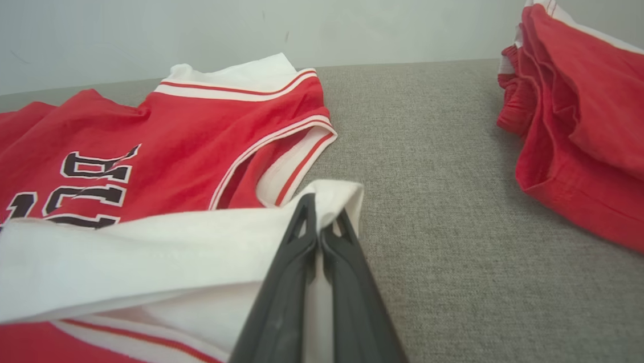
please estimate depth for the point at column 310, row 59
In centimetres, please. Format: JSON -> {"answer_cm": 50.3}
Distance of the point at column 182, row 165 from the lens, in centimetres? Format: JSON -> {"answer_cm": 18.9}
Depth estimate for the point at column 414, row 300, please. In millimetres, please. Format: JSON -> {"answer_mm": 125}
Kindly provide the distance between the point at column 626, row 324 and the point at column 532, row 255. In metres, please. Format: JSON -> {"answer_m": 0.042}
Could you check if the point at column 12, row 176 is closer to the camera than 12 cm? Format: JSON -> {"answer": false}
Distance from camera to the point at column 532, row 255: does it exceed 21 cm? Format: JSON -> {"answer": false}
